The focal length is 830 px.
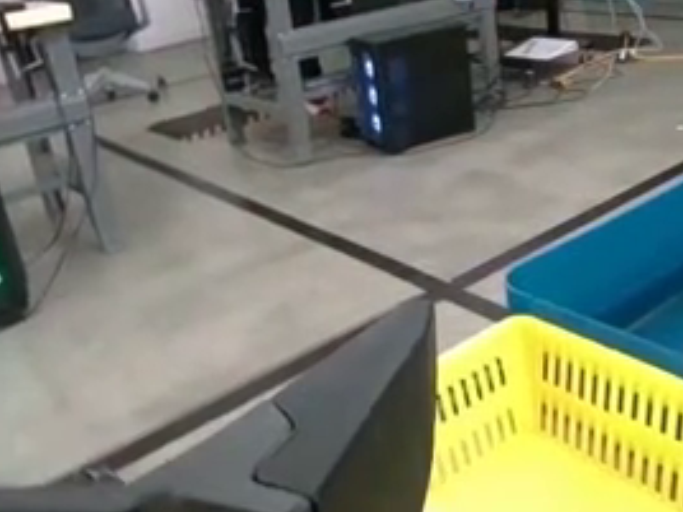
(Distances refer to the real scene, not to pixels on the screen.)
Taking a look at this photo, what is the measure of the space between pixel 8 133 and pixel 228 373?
1.09m

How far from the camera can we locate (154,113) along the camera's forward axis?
468.2 cm

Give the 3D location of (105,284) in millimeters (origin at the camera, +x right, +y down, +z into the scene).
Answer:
(-714, 80, 2758)

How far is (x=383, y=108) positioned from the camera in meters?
3.35

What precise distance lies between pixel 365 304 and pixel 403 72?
53.51 inches

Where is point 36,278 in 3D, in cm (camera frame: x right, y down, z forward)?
(-95.4, 6.5, 287.5)

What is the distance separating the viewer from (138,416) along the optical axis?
2.04 metres

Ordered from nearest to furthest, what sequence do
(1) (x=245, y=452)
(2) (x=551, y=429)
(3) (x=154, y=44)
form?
1. (1) (x=245, y=452)
2. (2) (x=551, y=429)
3. (3) (x=154, y=44)

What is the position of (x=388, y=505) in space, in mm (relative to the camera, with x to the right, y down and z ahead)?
(5, 23, 79)

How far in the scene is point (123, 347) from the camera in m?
2.35

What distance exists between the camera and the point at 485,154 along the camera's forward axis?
323.8cm

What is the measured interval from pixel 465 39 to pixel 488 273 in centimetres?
143.4

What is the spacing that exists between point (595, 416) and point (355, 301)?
200.5cm

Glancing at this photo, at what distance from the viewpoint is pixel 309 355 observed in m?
2.13

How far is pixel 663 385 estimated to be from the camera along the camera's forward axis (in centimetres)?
29.3

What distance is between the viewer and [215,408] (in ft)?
6.56

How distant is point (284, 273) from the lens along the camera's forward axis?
8.443 ft

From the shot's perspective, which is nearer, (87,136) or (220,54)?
(87,136)

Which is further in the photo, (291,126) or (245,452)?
(291,126)

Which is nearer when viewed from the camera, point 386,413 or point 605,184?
point 386,413

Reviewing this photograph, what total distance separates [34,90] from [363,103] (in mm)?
1210

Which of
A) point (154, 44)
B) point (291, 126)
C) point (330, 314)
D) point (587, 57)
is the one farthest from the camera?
point (154, 44)

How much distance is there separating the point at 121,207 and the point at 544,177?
1635mm
